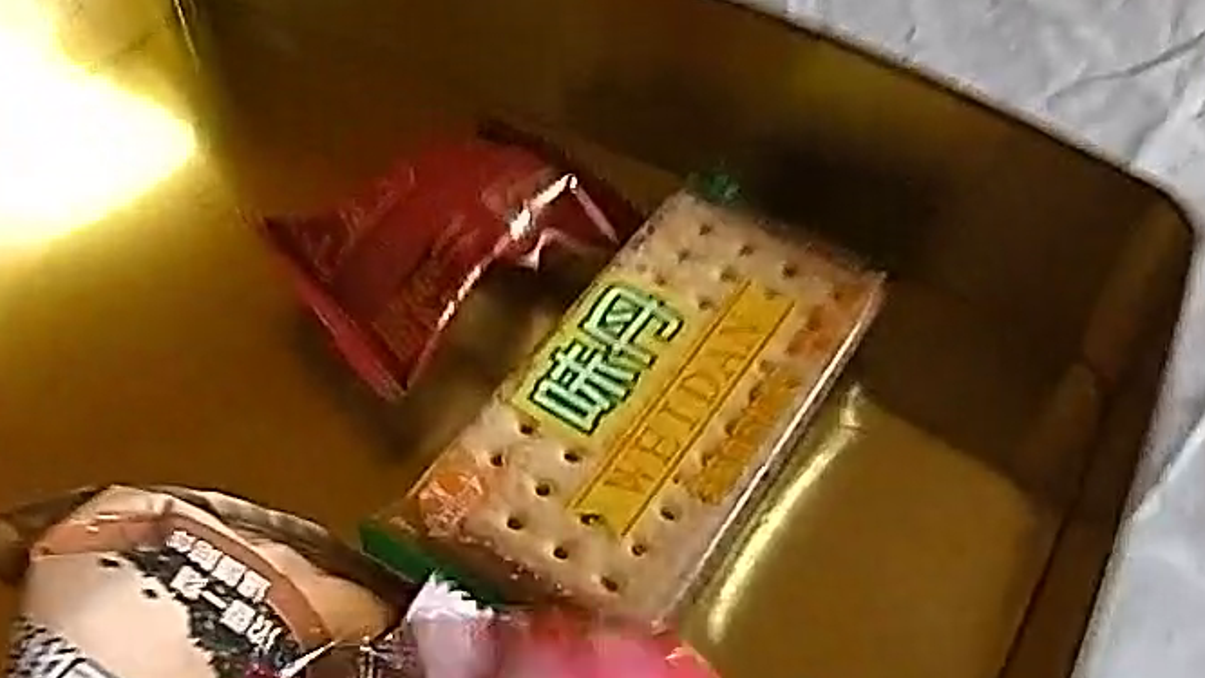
Which piece, right or left, would the flat cracker pack land in if the picture were sliced top to bottom at a point between the flat cracker pack and the crinkled red pouch? -> right
If a tool sweeps the flat cracker pack rightward in the camera image, does the flat cracker pack get closer to the crinkled red pouch? -> no
